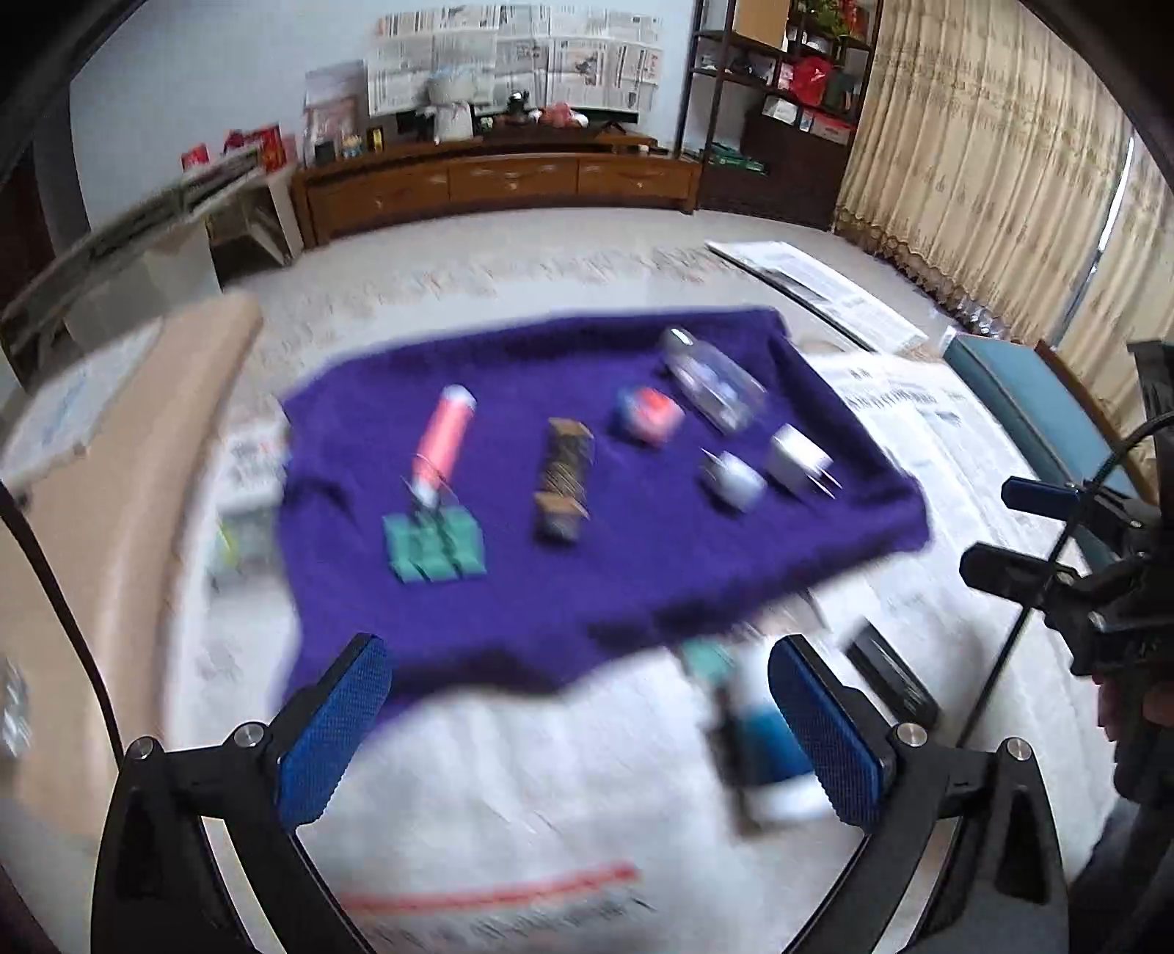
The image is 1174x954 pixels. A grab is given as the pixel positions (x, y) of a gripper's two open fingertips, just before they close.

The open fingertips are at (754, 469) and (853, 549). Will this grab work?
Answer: No

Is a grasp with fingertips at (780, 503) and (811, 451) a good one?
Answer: Yes

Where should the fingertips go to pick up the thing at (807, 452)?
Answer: [[748, 444], [847, 512]]

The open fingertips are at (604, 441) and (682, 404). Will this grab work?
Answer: Yes

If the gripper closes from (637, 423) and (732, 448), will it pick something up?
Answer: No

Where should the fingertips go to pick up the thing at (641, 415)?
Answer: [[598, 412], [693, 435]]

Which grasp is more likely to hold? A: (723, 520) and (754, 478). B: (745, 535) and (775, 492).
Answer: A

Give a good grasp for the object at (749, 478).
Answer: [[681, 487], [772, 489]]

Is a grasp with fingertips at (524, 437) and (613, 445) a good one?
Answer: Yes

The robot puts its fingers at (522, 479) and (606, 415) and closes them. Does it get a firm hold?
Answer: No

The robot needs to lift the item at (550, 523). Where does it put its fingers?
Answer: [[522, 477], [603, 484]]

